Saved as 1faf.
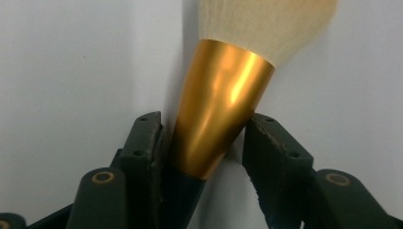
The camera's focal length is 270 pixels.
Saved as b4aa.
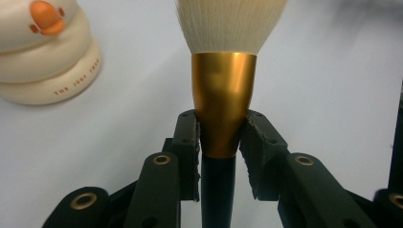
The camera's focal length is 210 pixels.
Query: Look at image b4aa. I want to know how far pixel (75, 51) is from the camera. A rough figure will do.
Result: About 18 cm.
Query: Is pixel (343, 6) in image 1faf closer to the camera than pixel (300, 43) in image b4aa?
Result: Yes.
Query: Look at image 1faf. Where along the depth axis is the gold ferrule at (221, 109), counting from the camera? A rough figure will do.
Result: About 9 cm.
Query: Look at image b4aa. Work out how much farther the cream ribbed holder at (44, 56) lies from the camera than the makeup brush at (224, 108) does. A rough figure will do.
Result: About 7 cm.
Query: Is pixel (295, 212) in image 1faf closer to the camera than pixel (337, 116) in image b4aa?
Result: Yes.
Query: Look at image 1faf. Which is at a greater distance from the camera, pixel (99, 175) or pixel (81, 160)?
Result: Pixel (81, 160).
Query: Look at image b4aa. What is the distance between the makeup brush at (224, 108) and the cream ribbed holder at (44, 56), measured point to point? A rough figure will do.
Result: About 16 cm.
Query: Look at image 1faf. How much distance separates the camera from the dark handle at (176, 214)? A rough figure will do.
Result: About 9 cm.
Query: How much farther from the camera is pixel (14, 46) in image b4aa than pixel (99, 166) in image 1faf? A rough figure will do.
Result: 4 cm.
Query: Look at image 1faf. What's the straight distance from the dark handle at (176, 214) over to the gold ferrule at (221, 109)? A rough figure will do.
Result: About 4 cm.
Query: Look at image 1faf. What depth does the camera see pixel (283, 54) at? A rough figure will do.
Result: About 9 cm.
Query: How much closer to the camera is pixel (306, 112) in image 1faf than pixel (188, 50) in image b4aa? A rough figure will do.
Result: 14 cm.
